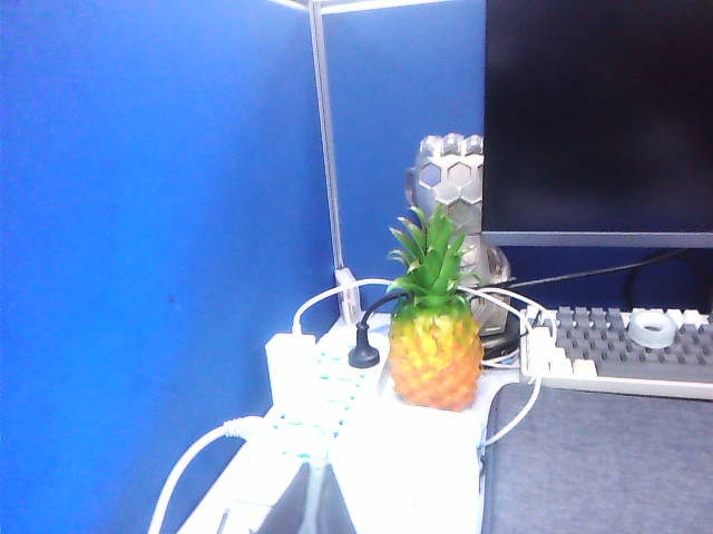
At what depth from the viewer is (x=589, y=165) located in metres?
0.50

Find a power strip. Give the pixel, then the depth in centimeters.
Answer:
(304, 383), 51.4 centimeters

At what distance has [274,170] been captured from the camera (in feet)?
1.85

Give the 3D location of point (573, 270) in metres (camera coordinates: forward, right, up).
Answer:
(0.688, 0.281, -0.003)

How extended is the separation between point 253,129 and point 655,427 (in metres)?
0.48

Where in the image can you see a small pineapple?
(436, 334)

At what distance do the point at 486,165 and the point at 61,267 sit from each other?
39.2 centimetres

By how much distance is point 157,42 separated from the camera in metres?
0.38

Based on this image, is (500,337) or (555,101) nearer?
(555,101)

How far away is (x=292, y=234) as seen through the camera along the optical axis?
61.6 centimetres

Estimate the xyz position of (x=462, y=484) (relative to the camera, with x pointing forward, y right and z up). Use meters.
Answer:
(0.395, 0.075, -0.168)

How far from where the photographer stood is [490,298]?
584 millimetres

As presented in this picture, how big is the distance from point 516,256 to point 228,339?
41.0cm

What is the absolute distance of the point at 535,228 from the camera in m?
0.54

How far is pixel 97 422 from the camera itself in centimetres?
33.3

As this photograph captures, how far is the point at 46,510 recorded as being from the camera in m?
0.30

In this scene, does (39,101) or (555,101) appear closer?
(39,101)

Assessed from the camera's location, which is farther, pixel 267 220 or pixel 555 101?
pixel 267 220

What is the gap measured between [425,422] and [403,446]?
3.9cm
